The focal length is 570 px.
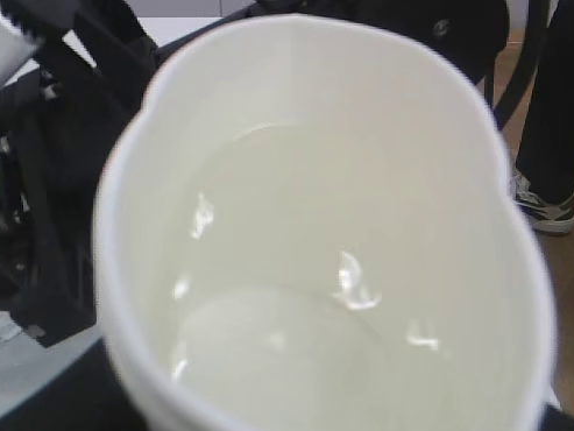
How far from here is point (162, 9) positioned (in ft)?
4.982

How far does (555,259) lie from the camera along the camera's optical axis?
1.354 metres

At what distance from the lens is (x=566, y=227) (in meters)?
1.384

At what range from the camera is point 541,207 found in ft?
4.457

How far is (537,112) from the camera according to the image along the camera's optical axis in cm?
125.2

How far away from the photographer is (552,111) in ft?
4.001

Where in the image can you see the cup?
(130, 311)

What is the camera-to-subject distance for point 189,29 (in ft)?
1.643

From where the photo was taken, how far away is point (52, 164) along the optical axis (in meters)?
0.179

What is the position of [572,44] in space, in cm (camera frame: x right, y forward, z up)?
(55.4, 112.5, 33.2)
